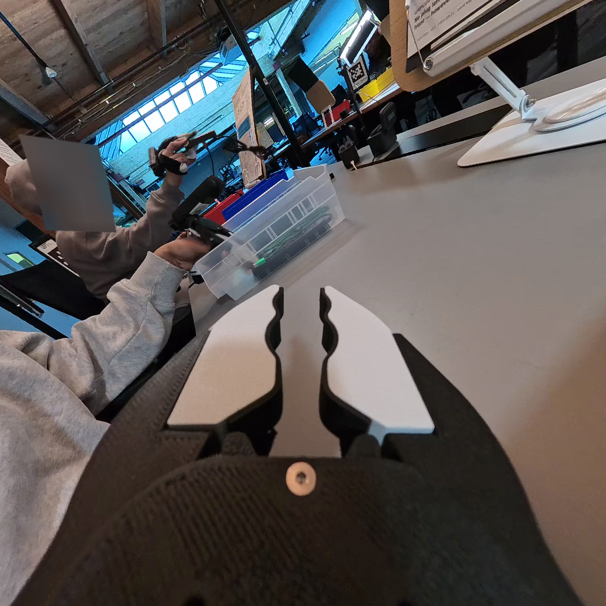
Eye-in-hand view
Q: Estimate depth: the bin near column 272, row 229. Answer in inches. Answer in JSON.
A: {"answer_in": 17.5}
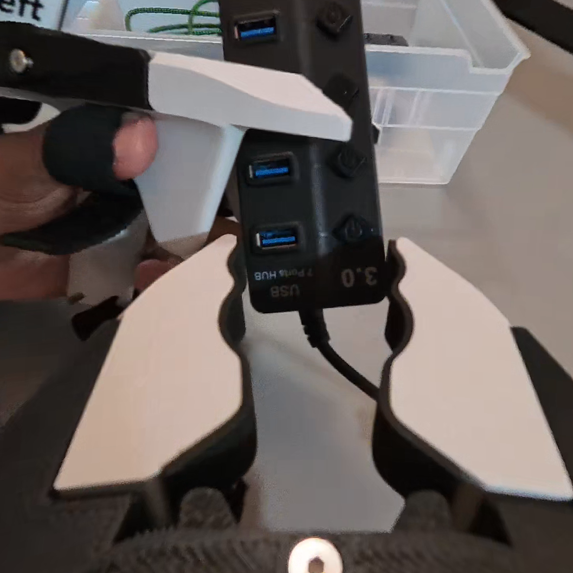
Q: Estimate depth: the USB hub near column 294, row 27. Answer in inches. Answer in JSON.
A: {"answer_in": 4.9}
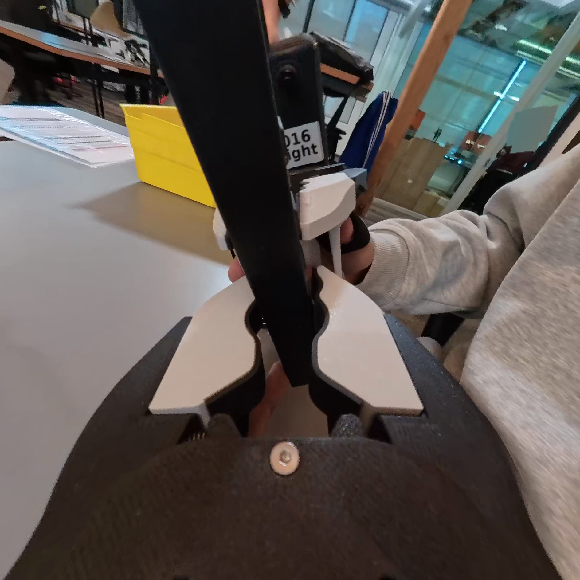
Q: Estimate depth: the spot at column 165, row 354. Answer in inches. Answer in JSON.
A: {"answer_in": 3.1}
